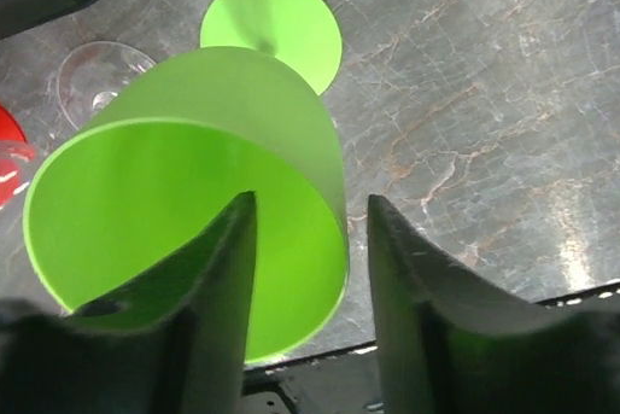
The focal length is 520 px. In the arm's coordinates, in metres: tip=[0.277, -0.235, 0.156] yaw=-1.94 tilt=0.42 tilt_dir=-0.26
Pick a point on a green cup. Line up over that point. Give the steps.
Green cup: pixel (237, 104)
Where the gripper would land: (330, 55)
Error right in the image ≈ -0.018 m
Error up in the image ≈ 0.035 m (measured in the arm's xy plane; from this camera angle, the point appears below the landing spot)
Image right, in the arm's axes = (cos(yaw), sin(yaw)) = (cos(-1.94), sin(-1.94)) = (-0.361, -0.933)
Image up, in the arm's axes = (-sin(yaw), cos(yaw)) = (0.933, -0.361)
Move = error right × image right + error up × image up = -0.018 × (-0.361, -0.933) + 0.035 × (0.933, -0.361) = (0.039, 0.004) m
Target = tip + move = (0.277, -0.235) + (0.039, 0.004) = (0.316, -0.231) m
Distance to move = √(0.039² + 0.004²) = 0.039 m
Lined up before the move (within 0.02 m)? 0.039 ≥ 0.02, so no
